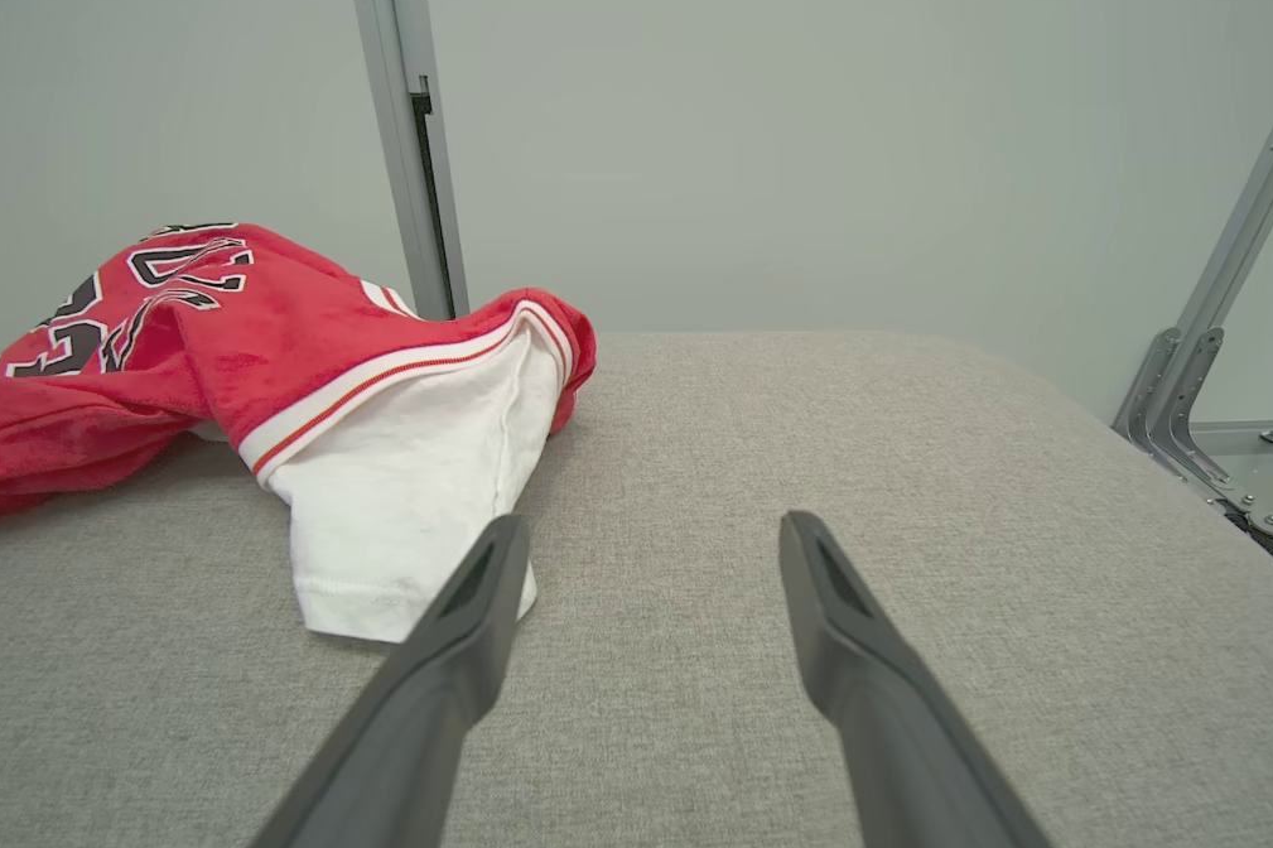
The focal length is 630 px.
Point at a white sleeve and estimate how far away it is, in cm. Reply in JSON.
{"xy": [398, 483], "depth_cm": 21.9}
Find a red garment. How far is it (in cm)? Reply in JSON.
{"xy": [218, 328], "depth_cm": 25.7}
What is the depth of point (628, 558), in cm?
23.9
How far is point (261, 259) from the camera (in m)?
0.308
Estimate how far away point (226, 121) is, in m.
0.635
